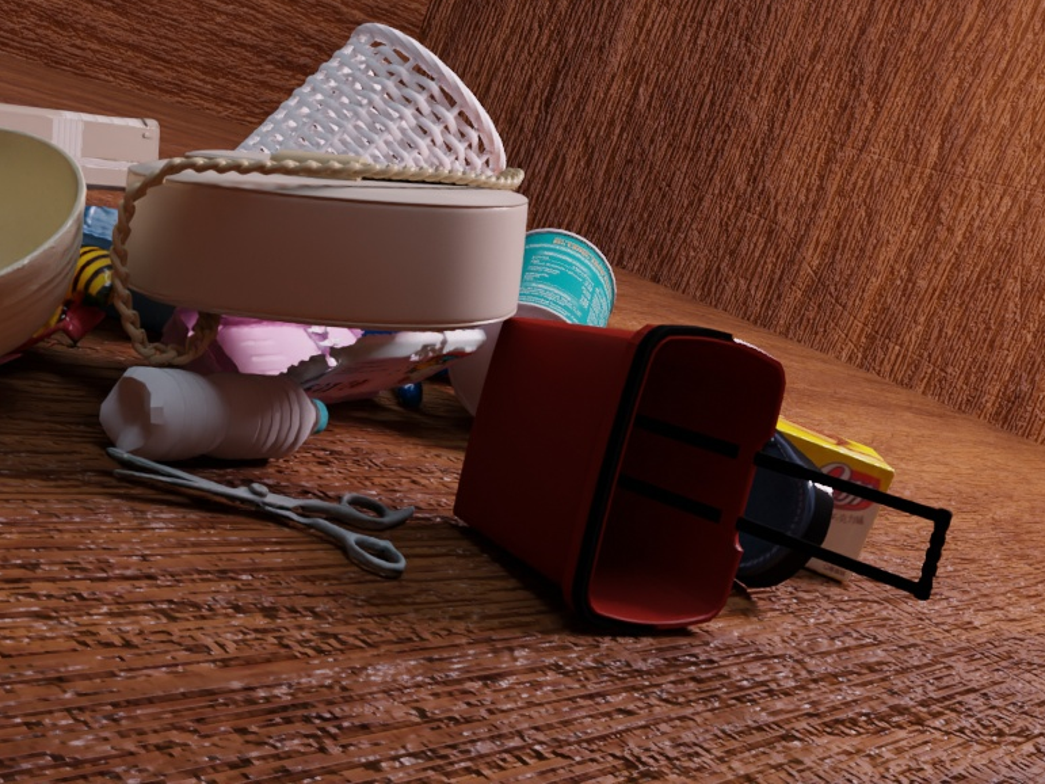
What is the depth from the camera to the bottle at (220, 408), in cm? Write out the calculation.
Edges: (100, 407), (316, 423)
Actual size across the view ~ 10.8 cm
Size in pixels = sqrt((316 - 100)**2 + (423 - 407)**2) = 217 px
Focal length ~ 1240 px
Depth = focal length * actual size / size in pixels = 1240 * 10.8 / 217 = 61.7 cm
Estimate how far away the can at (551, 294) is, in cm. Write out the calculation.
Edges: (447, 371), (608, 260)
Actual size across the view ~ 14.1 cm
Size in pixels = sqrt((608 - 447)**2 + (371 - 260)**2) = 196 px
Depth = focal length * actual size / size in pixels = 1240 * 14.1 / 196 = 89.2 cm
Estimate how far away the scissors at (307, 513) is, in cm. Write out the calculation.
Edges: (105, 449), (403, 523)
Actual size across the view ~ 14.3 cm
Size in pixels = sqrt((403 - 105)**2 + (523 - 449)**2) = 307 px
Depth = focal length * actual size / size in pixels = 1240 * 14.3 / 307 = 57.8 cm
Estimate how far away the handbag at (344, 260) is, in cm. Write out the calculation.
Edges: (110, 262), (521, 252)
Actual size across the view ~ 22.1 cm
Size in pixels = sqrt((521 - 110)**2 + (262 - 252)**2) = 411 px
Depth = focal length * actual size / size in pixels = 1240 * 22.1 / 411 = 66.7 cm
